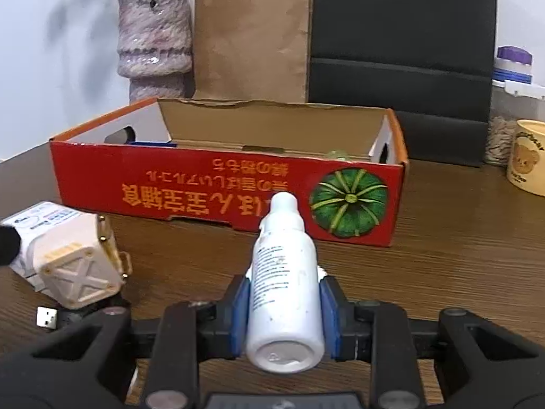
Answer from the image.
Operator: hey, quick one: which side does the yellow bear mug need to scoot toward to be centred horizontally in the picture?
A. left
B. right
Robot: A
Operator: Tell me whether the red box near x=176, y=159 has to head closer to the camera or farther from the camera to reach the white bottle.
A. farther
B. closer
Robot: B
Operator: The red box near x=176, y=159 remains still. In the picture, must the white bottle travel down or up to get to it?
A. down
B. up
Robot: B
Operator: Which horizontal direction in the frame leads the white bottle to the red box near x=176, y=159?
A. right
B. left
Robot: B
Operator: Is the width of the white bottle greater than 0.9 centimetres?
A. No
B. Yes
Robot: B
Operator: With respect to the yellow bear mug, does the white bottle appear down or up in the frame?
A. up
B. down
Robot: B
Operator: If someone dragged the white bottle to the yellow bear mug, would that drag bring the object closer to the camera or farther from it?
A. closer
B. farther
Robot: B
